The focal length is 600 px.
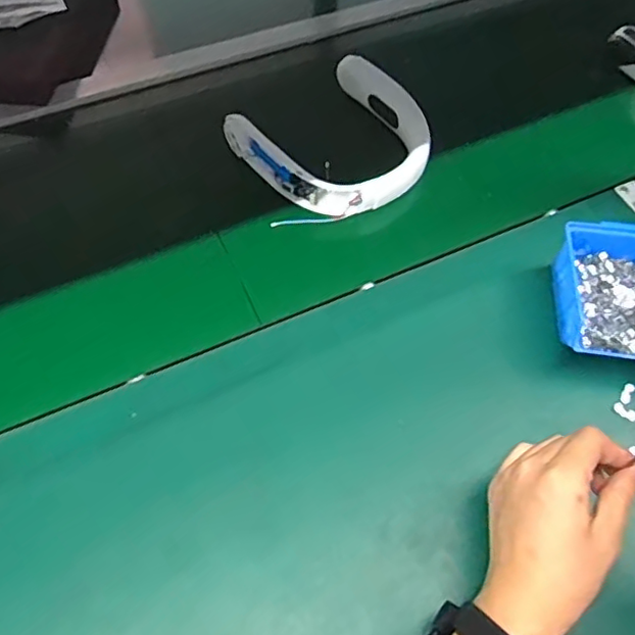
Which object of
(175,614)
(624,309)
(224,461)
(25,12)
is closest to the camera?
(175,614)

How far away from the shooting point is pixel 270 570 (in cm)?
48.1

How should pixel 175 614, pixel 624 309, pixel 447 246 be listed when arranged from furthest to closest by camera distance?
pixel 447 246 → pixel 624 309 → pixel 175 614

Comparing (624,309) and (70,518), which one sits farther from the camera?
(624,309)

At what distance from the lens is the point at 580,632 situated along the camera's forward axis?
485mm

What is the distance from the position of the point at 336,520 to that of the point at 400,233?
0.344 meters

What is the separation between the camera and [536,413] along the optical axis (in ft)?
1.842

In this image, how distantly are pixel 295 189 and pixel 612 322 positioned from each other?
36.0cm

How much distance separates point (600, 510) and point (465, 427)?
0.494 feet

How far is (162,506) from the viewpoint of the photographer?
0.511 meters

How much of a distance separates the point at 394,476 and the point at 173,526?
0.191m

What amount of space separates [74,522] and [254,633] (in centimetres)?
18.6

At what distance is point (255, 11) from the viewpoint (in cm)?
148.6

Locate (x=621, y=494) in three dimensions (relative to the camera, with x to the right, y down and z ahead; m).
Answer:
(0.213, 0.124, 0.422)

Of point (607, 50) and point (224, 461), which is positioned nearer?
point (224, 461)

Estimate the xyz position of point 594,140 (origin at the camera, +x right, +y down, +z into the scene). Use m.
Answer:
(0.348, -0.222, 0.733)

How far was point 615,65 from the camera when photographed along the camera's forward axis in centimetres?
83.8

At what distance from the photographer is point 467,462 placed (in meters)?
0.535

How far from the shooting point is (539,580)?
1.284 ft

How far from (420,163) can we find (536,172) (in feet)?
0.512

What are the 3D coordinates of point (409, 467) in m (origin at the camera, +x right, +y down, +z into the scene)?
(0.082, 0.131, 0.531)

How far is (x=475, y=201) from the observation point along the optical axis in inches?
28.34
